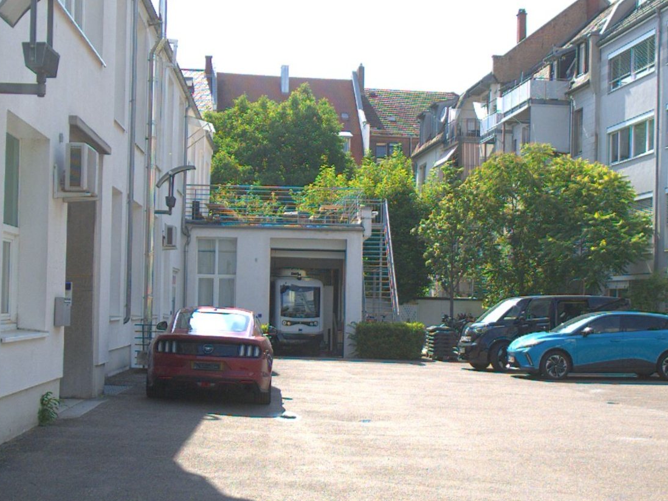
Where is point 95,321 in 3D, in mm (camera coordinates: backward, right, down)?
(-14218, -3485, 985)

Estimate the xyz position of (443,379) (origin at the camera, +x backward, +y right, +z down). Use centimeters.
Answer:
(-2087, 232, 261)

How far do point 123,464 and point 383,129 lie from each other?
6890 cm

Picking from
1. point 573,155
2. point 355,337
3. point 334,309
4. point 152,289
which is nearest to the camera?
point 152,289

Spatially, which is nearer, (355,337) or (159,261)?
(159,261)

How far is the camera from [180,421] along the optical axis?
40.1 ft

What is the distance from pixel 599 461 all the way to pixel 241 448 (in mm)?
3680

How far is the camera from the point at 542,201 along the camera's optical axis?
3721cm

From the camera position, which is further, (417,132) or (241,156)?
(417,132)

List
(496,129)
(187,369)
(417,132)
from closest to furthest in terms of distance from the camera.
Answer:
(187,369)
(496,129)
(417,132)

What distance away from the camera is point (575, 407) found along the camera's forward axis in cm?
1561

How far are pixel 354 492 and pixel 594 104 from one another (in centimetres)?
3888

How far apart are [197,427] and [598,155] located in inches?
1399

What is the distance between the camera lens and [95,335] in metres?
14.2

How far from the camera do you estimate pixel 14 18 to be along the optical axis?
861 cm

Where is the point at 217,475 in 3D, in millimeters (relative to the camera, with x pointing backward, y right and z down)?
(-8415, -1005, 1852)

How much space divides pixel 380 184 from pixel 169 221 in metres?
17.8

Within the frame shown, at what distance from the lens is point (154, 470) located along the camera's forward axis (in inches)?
332

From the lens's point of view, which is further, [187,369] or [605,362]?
[605,362]

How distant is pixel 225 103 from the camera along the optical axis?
253 ft

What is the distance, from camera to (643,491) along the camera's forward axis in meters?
8.52

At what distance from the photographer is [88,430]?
10816 millimetres

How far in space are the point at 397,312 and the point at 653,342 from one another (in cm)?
1368
